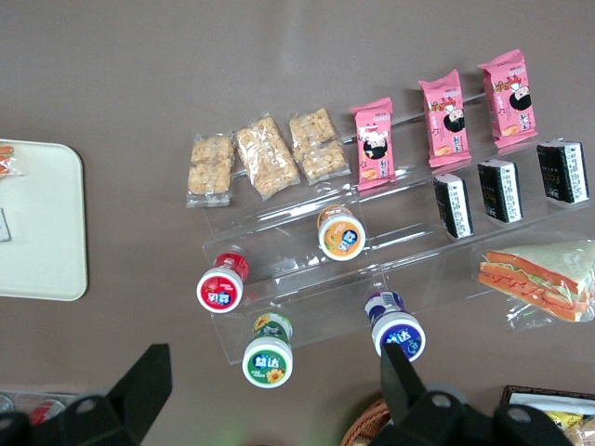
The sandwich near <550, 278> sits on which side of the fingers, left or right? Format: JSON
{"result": "right"}
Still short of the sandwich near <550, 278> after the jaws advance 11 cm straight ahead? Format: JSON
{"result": true}
